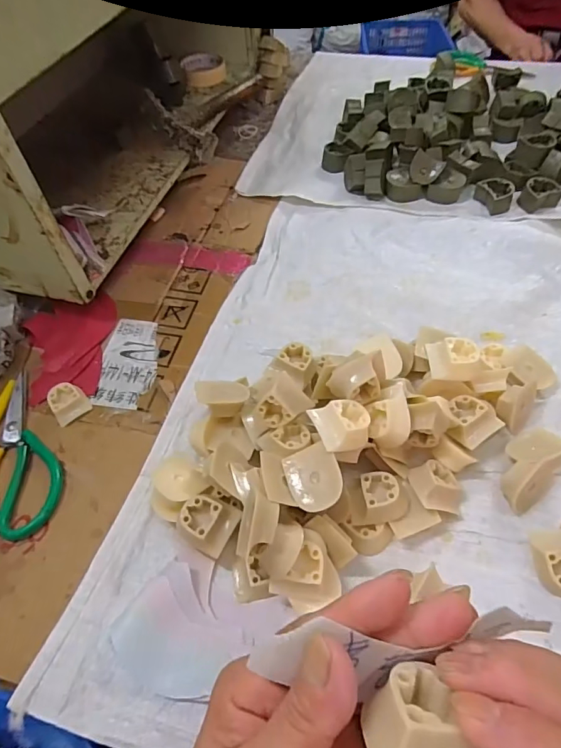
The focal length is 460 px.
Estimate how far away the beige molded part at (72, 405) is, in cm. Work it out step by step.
Endpoints: (57, 385), (78, 419)
Physical span: about 4.3 cm
Span in pixels = sqrt((78 - 57)^2 + (419 - 385)^2) = 40 px
Distance = focal length * physical span / span in pixels = 460 * 4.3 / 40 = 49.5 cm
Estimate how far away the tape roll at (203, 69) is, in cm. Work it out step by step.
Endpoints: (180, 67), (226, 67)
Physical span: about 8.3 cm
Span in pixels = 226 - 180 = 46 px
Distance = focal length * physical span / span in pixels = 460 * 8.3 / 46 = 83.0 cm
